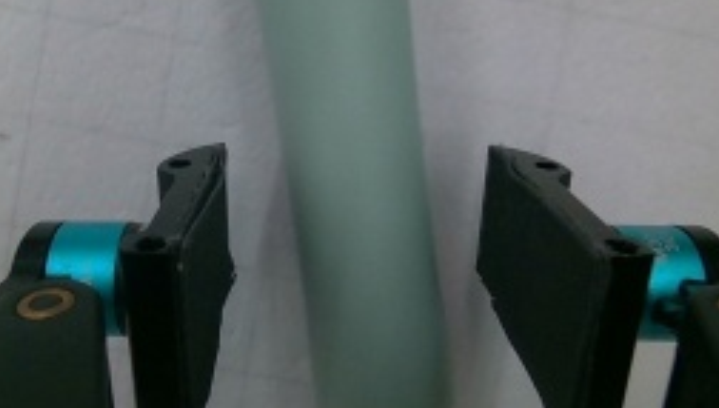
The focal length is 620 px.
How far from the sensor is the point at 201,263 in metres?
0.078

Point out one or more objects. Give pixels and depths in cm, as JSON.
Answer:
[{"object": "handle", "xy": [343, 38], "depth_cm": 9.5}]

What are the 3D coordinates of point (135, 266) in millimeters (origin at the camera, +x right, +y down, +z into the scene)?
(-25, 7, 69)

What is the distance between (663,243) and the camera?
78 mm

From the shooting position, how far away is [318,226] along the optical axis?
0.327 feet

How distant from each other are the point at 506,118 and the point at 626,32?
0.092 feet

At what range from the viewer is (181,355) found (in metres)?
0.073

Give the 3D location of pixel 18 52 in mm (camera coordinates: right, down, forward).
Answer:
(-63, -28, 107)

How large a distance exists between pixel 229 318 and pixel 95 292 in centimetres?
5.1

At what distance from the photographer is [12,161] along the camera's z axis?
109 millimetres

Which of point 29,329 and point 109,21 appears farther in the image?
point 109,21

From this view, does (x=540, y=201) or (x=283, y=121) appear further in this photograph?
(x=283, y=121)

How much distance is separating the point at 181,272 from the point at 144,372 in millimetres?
14

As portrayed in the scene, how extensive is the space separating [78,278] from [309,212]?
39 millimetres

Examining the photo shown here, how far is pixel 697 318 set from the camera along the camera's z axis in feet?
0.218

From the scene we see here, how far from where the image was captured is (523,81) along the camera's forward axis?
0.392 ft

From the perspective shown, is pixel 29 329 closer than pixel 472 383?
Yes

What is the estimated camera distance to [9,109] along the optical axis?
0.108 m
